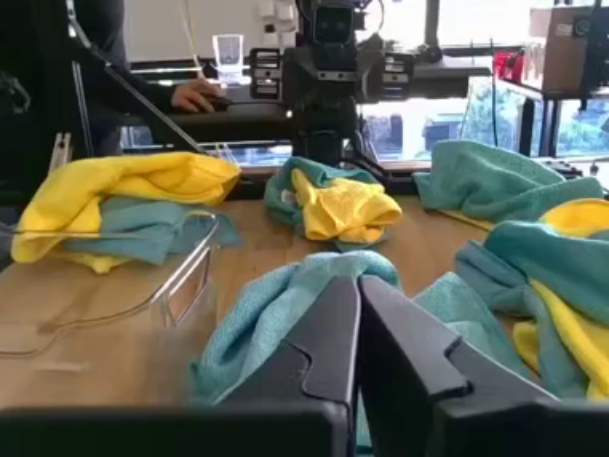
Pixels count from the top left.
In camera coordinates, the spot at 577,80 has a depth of 2302 millimetres.
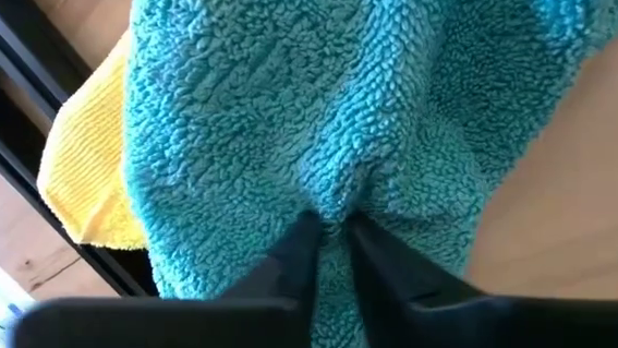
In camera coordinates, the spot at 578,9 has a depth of 86 millimetres.
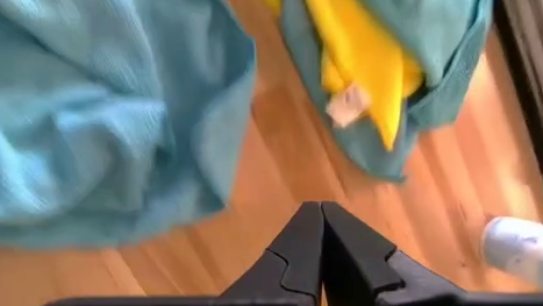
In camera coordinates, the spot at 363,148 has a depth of 318 millimetres.
